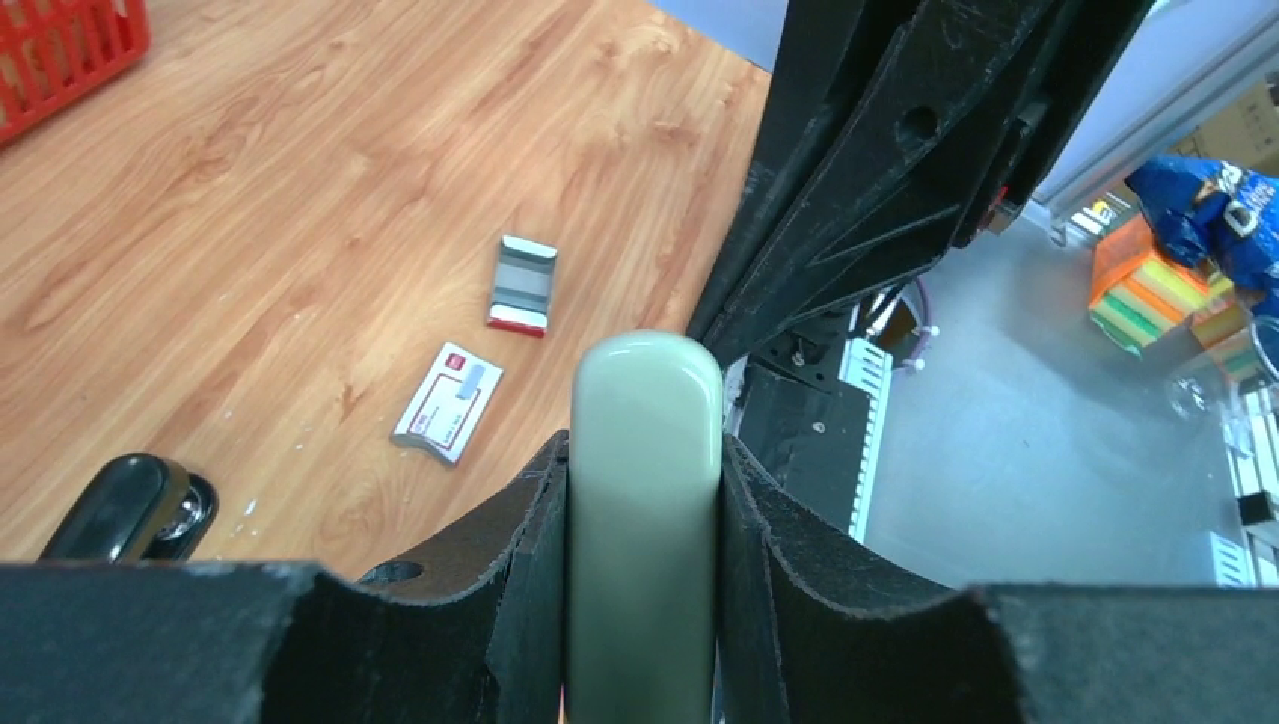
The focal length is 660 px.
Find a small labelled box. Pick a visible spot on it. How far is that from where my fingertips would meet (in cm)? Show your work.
Where the fingertips would meet: pixel (645, 444), depth ≈ 14.9 cm
Small labelled box: pixel (525, 257), depth ≈ 45.2 cm
Ahead = object depth − fingertip depth = 45.2 − 14.9 = 30.3 cm
Right of the fingertips ≈ -8.6 cm
Down from the fingertips ≈ -9.4 cm
Straight-line distance = √(ahead² + right² + down²) = √(30.3² + (-8.6)² + (-9.4)²) = 32.9 cm
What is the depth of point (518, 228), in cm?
47.1
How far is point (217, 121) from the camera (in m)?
0.426
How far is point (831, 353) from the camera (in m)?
0.509
